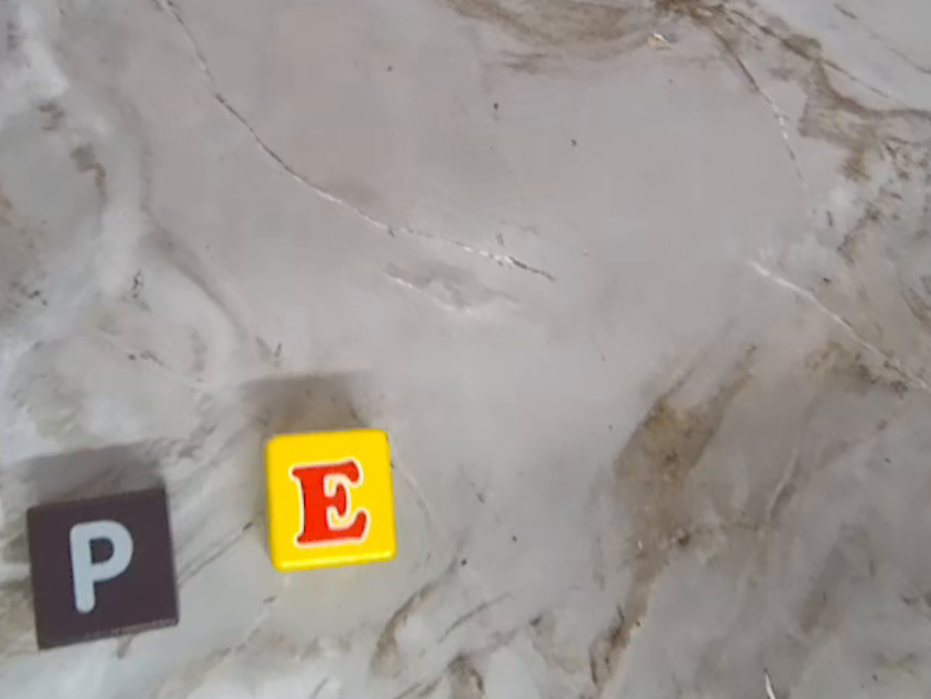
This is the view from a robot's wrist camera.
1. Measure the width of the block near (328, 470) from the image. (in cm) Number only.
2.9
